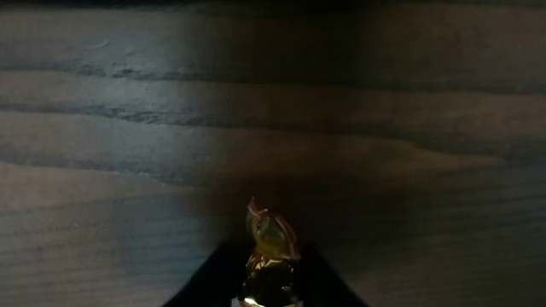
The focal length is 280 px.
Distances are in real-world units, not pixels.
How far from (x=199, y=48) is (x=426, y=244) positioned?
0.344 ft

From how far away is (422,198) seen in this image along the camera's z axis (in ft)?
0.324

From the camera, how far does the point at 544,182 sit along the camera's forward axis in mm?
100

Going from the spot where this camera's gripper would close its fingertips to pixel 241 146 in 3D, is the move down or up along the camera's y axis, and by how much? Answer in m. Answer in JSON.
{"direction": "up", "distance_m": 0.034}

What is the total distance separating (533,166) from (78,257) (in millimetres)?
164

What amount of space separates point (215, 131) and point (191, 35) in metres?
0.029

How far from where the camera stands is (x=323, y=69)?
84 millimetres

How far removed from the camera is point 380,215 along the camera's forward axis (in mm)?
99

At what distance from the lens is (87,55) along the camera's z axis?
8.0 centimetres

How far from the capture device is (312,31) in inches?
3.19

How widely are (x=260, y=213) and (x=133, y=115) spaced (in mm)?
50

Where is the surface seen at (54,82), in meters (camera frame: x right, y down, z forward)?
(-0.064, -0.022, 0.081)

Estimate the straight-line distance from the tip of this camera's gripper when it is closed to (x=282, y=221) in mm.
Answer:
13

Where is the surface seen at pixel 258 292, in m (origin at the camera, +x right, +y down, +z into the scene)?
(-0.004, 0.041, 0.084)

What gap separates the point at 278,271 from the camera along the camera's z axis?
0.085 meters

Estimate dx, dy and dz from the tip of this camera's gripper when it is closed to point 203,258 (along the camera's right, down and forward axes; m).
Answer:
(-0.025, 0.006, 0.001)

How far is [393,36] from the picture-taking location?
83mm

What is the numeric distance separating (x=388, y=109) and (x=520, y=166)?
0.055m

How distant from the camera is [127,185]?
0.091 meters

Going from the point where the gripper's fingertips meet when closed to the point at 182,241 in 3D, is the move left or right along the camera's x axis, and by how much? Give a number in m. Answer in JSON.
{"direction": "left", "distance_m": 0.031}

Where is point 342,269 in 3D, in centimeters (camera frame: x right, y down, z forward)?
(2.7, 4.3, 10.5)

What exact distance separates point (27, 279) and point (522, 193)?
0.593ft
